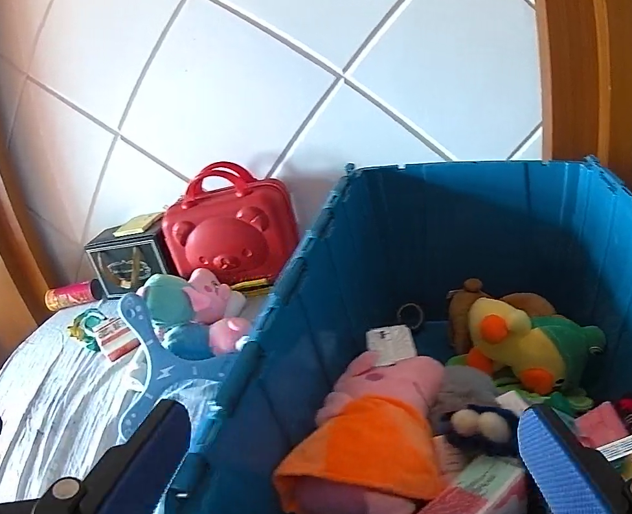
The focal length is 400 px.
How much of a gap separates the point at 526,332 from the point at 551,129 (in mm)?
493

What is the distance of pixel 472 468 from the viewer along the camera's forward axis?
0.813 feet

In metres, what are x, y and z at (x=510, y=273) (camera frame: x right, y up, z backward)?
(0.335, -0.025, -0.630)

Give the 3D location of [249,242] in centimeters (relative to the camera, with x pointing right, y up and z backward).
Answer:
(-14.4, 3.2, -85.7)

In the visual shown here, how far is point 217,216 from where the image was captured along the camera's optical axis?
0.85 meters

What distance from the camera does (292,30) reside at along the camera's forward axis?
0.79 meters

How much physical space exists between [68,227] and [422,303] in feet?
3.60

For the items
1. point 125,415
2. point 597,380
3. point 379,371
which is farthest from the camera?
point 125,415

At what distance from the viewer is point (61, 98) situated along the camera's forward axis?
907 mm

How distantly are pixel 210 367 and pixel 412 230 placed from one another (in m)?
0.42

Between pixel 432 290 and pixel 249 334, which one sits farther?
pixel 432 290

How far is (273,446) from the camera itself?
0.875 feet

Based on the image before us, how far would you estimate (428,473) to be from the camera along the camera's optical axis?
0.801 feet

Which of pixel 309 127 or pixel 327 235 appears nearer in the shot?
pixel 327 235

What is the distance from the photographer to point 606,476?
0.06 m

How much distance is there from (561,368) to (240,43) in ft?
2.91

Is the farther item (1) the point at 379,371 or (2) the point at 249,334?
(1) the point at 379,371

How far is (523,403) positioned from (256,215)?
66.2cm

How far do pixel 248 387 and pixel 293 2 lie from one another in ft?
2.69

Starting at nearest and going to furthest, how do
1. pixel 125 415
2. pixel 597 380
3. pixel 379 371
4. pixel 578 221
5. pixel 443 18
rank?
pixel 379 371 < pixel 597 380 < pixel 578 221 < pixel 125 415 < pixel 443 18

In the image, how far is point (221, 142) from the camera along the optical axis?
3.065 ft

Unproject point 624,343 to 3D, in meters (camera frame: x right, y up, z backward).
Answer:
(0.369, -0.097, -0.364)

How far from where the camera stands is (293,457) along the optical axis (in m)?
0.27
